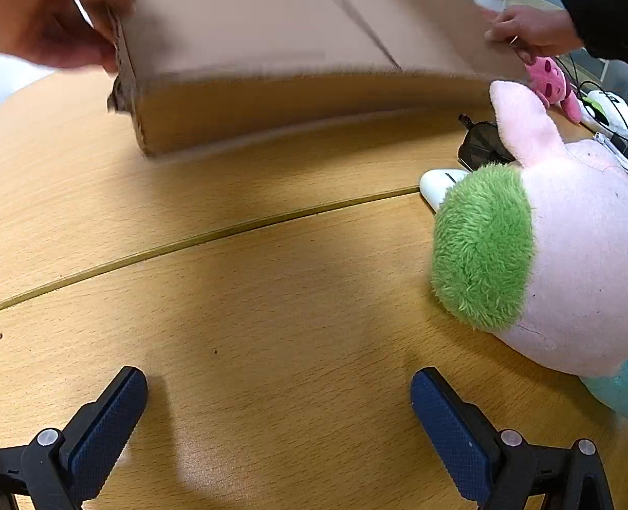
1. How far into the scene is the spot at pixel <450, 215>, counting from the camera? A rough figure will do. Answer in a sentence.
Its depth is about 0.11 meters.
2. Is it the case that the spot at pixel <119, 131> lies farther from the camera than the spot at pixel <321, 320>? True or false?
True
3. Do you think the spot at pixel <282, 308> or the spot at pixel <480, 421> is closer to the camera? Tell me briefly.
Going with the spot at pixel <480, 421>.
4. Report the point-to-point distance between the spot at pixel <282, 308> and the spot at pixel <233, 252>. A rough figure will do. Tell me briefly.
About 0.04 meters, straight-line.
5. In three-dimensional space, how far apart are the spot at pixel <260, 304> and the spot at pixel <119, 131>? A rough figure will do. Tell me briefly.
Looks like 0.20 meters.
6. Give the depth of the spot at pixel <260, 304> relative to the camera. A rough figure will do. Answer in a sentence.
That's 0.13 meters.
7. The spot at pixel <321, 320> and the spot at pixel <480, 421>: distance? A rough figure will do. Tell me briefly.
Best guess: 0.08 meters.
